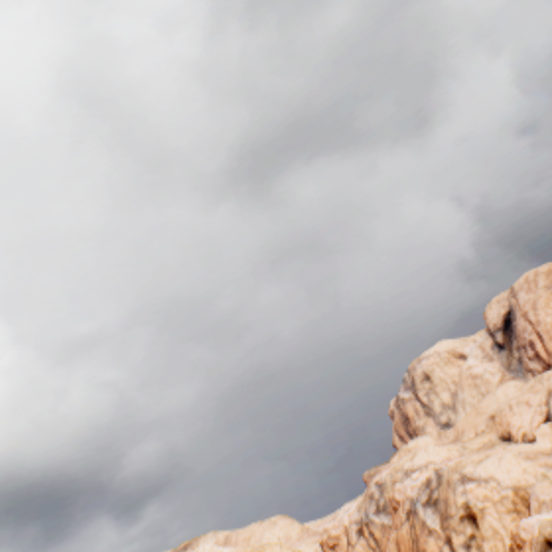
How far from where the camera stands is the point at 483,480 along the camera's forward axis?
72.8m

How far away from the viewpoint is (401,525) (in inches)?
3242

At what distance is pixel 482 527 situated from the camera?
7118cm

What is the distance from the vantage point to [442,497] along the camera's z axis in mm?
76606

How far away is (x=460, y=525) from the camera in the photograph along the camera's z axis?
238 feet

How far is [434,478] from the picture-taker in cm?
7950
